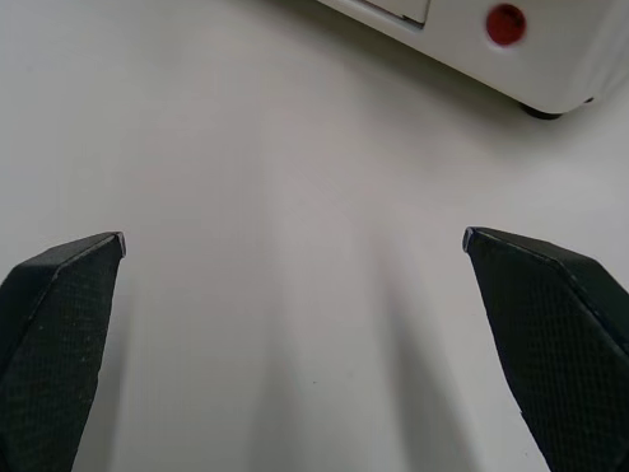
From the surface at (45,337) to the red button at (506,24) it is 171 mm.
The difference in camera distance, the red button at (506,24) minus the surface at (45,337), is 107 mm.
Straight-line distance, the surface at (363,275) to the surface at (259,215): 42 mm.
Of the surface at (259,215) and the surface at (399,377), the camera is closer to the surface at (399,377).
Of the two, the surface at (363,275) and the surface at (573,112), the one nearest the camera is the surface at (363,275).
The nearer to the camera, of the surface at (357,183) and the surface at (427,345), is the surface at (427,345).
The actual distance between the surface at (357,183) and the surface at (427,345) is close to 66 mm.
